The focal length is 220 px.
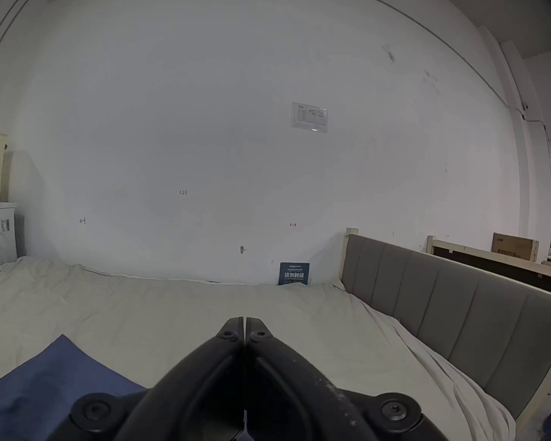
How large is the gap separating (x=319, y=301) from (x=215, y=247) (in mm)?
602

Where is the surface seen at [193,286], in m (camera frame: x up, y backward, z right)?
(-0.322, -0.957, -0.391)

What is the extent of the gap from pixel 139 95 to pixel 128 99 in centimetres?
7.3

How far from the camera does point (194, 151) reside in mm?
1058

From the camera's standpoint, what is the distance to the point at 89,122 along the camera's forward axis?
0.884m

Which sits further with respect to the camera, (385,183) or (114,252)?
(385,183)

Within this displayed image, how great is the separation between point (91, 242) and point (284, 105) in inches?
55.16

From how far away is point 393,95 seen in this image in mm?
1323

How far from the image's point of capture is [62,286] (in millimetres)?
588

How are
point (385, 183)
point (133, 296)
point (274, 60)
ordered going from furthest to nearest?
point (385, 183) > point (274, 60) > point (133, 296)

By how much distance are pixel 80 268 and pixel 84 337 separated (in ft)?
2.247

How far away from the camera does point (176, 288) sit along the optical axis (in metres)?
0.902

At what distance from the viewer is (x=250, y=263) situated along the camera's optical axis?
3.833ft

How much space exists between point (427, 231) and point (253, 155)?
4.745 feet

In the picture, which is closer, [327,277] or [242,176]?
[242,176]

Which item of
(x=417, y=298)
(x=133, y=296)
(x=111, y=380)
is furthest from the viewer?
(x=133, y=296)

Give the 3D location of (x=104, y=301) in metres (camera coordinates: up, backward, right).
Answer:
(-0.314, -0.616, -0.655)

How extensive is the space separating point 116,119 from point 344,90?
1431 millimetres

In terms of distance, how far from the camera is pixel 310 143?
1.199 meters

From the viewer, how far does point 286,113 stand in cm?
115.6

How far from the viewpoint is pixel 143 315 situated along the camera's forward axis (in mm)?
602

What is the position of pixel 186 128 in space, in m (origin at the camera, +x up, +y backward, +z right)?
(0.508, -1.037, -0.470)

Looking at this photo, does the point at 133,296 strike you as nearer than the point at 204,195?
Yes
